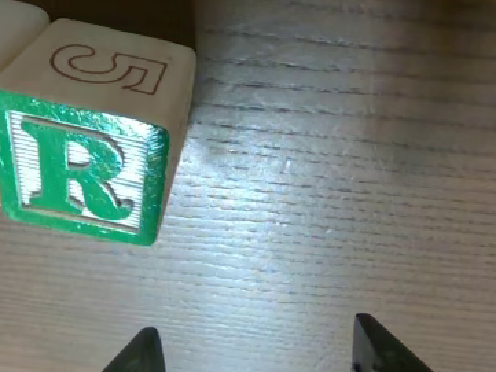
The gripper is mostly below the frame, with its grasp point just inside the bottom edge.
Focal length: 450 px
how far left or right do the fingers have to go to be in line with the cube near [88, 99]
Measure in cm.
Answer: left: 2.4 cm
